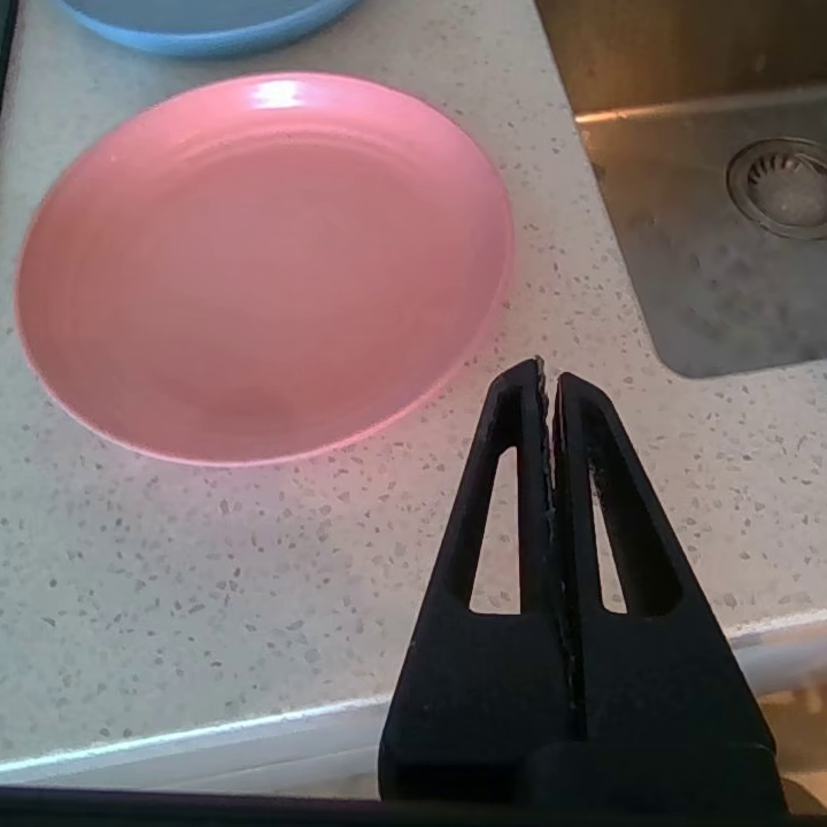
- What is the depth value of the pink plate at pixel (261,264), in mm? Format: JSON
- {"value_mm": 345}
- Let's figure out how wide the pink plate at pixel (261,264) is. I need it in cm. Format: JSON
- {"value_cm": 20.7}
